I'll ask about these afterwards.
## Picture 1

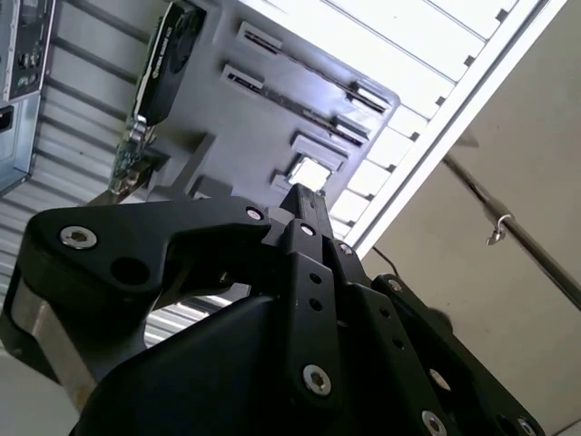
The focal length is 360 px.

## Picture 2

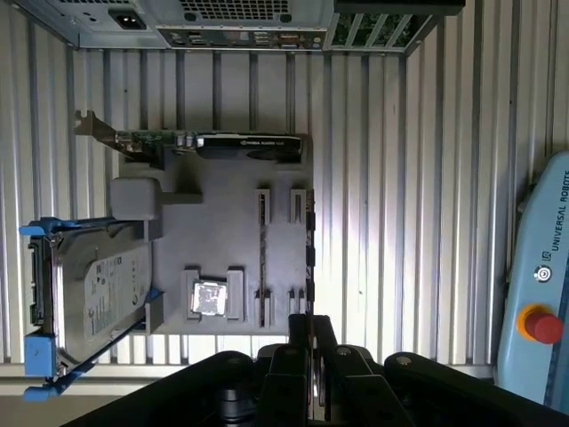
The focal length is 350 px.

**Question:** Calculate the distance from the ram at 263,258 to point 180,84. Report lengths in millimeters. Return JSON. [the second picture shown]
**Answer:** {"estimate_mm": 204}

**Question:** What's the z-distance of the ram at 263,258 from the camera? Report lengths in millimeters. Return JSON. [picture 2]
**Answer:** {"estimate_mm": 371}

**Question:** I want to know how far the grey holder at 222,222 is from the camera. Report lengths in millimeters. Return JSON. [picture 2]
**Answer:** {"estimate_mm": 372}

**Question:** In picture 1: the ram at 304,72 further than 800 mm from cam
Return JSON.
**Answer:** {"estimate": false}

